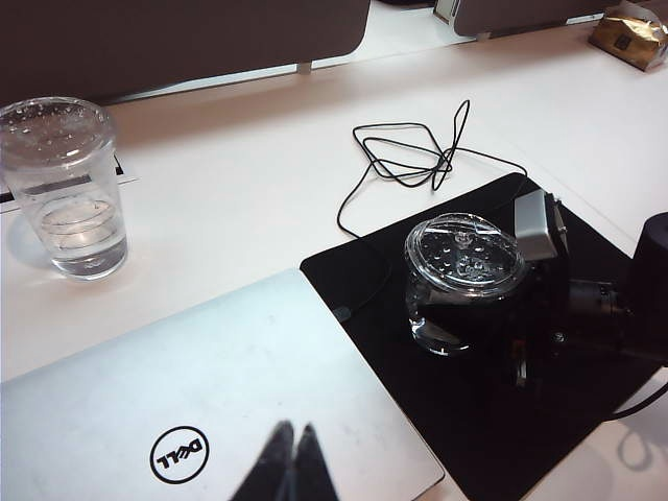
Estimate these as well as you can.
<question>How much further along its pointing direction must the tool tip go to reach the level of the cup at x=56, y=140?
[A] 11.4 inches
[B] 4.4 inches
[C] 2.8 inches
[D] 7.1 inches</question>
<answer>A</answer>
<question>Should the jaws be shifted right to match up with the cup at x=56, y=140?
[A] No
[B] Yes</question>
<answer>A</answer>
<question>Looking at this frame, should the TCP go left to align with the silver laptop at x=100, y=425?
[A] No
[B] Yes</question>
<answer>B</answer>
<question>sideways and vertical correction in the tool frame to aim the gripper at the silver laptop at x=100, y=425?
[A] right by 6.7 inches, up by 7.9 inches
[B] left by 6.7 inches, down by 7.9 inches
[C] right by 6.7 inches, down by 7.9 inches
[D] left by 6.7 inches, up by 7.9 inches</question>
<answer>B</answer>
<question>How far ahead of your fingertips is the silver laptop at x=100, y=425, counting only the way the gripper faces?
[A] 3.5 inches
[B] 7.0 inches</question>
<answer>B</answer>
